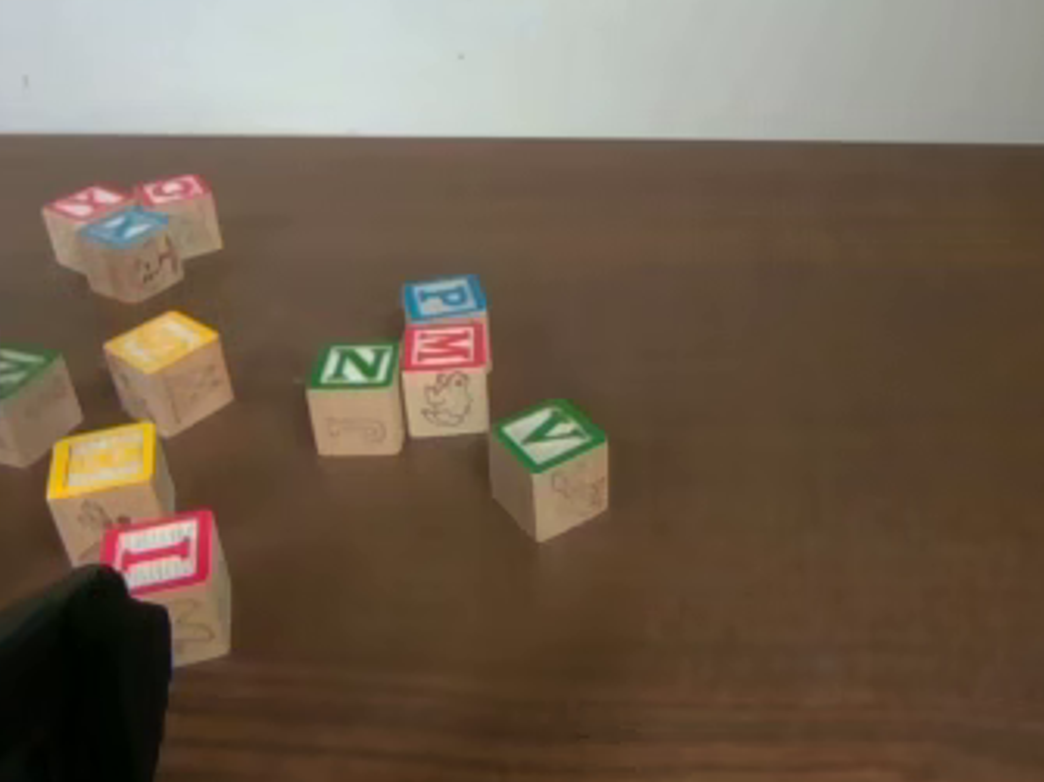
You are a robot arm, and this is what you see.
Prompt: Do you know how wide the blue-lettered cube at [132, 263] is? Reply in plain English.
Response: The span of the blue-lettered cube at [132, 263] from edge to edge is 39 mm.

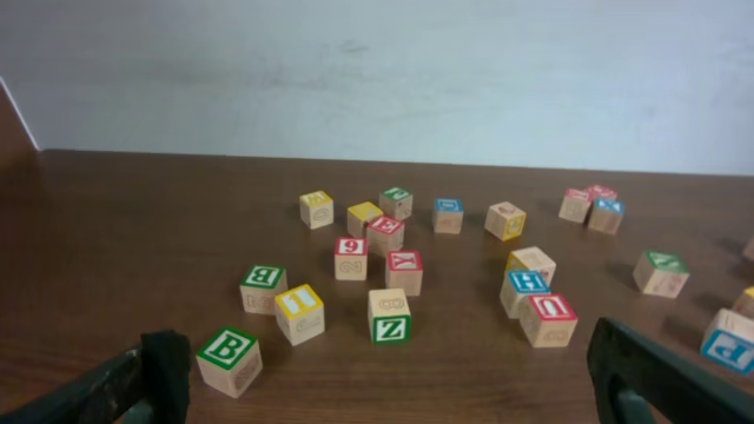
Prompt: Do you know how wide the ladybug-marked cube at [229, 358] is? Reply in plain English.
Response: The span of the ladybug-marked cube at [229, 358] from edge to edge is 45 mm.

